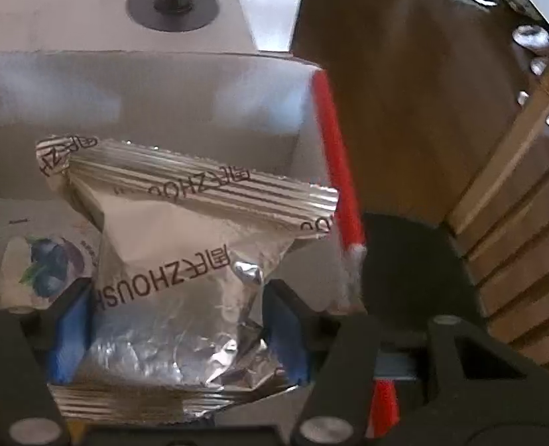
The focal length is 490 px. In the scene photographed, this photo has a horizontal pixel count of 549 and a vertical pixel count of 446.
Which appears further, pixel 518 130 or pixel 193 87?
pixel 518 130

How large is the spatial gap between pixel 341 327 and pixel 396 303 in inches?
23.19

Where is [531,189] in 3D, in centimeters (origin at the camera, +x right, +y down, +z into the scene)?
(34.2, -3.4, 58.9)

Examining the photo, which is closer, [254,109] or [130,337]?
[130,337]

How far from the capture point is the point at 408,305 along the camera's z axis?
657 mm

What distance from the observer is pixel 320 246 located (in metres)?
0.209

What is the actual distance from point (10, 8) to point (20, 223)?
0.238m

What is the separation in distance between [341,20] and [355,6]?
5.58 inches

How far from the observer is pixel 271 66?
0.215 metres

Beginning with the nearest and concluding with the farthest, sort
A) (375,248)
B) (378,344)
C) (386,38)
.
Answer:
(378,344)
(375,248)
(386,38)

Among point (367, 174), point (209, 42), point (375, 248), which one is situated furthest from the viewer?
point (367, 174)

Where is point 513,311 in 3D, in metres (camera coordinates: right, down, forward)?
(0.335, 0.127, 0.622)

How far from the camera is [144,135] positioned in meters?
0.242

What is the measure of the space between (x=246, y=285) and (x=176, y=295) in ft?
0.061

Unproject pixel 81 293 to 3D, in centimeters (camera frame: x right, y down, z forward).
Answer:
(-4.6, 1.8, 11.2)

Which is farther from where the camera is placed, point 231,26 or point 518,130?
point 518,130

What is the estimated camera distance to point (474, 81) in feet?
5.688

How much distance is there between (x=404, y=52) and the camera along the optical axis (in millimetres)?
1740

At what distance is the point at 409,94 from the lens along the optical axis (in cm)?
160.6

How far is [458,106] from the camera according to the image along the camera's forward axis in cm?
163.3

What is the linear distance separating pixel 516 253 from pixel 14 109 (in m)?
0.623

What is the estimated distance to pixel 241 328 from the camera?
0.427 feet

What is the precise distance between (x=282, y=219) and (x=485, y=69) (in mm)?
1951
